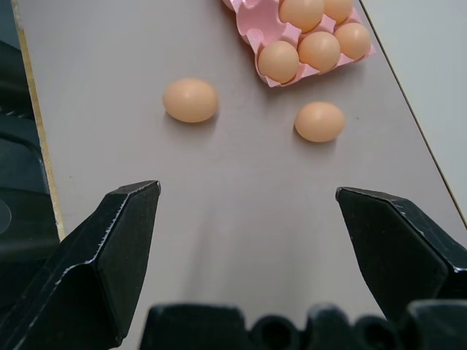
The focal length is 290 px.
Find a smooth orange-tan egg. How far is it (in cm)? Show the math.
Pixel: (319, 49)
Endpoints: (302, 41), (339, 59)
Size in the image = sqrt((339 - 302)**2 + (59 - 41)**2) = 41 px
Physical size ~ 4.0 cm
Distance = focal length * physical size / size in the image = 290 * 4.0 / 41 = 28.3 cm
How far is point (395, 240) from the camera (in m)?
0.070
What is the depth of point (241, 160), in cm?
26.6
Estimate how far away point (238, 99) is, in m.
0.286
